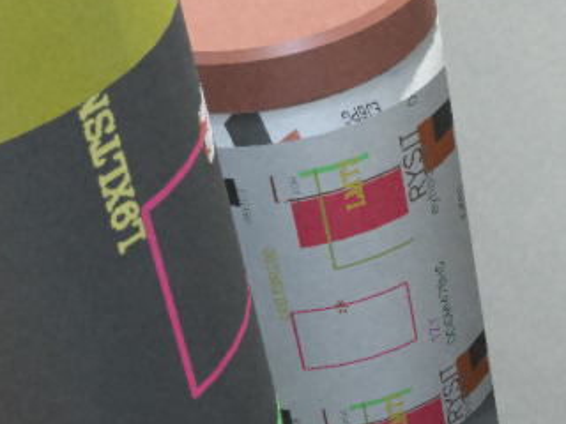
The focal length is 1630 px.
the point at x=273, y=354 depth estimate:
37.3 cm
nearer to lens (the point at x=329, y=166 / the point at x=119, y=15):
the point at x=119, y=15
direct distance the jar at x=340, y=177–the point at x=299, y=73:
2.5 cm
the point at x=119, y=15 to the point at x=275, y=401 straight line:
9.5 cm
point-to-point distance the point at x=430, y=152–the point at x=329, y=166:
2.6 cm
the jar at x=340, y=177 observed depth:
34.7 cm
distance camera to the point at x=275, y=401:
30.8 cm
